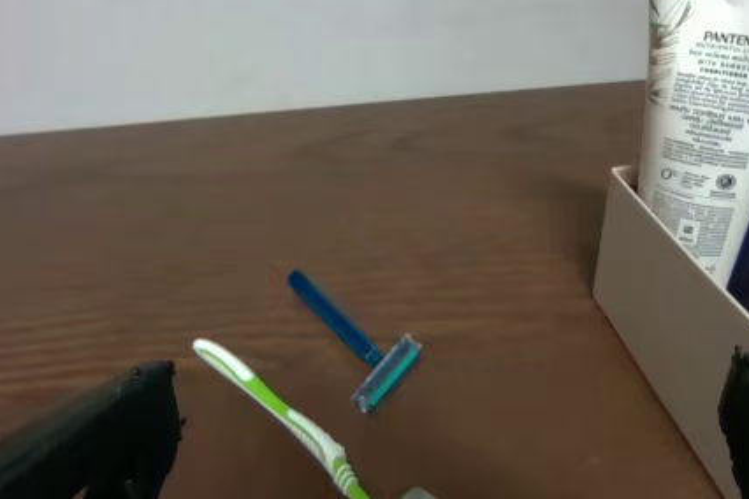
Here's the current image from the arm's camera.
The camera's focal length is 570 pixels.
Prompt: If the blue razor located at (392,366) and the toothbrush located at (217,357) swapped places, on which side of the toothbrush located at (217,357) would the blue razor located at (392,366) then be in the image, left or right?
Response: Left

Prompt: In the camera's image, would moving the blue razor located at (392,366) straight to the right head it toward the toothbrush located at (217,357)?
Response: No

